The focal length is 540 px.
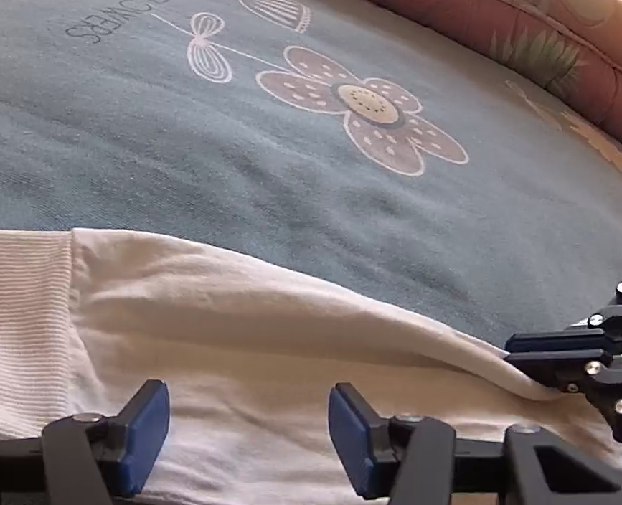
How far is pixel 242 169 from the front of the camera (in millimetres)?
278

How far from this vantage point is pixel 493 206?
0.371 m

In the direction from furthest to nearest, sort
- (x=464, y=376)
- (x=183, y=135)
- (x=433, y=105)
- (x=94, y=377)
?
(x=433, y=105)
(x=183, y=135)
(x=464, y=376)
(x=94, y=377)

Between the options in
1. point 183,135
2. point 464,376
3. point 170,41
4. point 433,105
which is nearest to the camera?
point 464,376

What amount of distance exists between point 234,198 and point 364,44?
1.177 ft

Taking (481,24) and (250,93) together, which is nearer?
(250,93)

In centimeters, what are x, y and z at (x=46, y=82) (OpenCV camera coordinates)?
(-15.2, -10.2, 27.5)

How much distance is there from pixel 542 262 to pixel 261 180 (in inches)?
7.84

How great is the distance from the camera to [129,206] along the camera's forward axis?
0.228m

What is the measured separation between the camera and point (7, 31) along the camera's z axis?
30.4 cm

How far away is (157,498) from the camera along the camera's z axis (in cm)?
13.9

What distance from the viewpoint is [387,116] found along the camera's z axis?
41.2 cm

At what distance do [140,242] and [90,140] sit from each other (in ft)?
0.311

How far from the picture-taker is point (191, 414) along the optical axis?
0.168 meters

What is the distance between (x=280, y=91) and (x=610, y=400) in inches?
11.61

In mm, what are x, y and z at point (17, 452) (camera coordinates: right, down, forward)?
(-53, 37, 83)

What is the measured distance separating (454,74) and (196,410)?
55.2cm

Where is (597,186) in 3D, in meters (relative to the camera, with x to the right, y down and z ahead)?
(0.318, -0.073, 0.528)

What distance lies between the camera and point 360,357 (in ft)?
0.637

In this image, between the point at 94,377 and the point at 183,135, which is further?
the point at 183,135

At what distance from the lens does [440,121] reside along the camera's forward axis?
1.490 ft

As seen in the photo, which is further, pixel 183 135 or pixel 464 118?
pixel 464 118

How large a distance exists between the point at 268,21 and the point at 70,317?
1.334 feet
